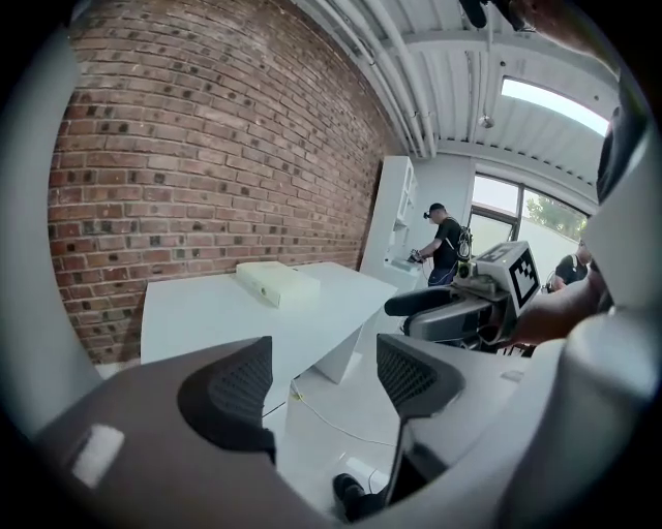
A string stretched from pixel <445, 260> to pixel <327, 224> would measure 1329 mm.
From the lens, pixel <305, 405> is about 751 mm away.
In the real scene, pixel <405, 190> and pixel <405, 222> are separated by 528 mm, point to point.
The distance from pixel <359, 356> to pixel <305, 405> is 591 mm.
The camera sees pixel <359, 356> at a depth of 1175 mm.
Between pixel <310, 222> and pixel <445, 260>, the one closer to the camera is pixel <310, 222>.
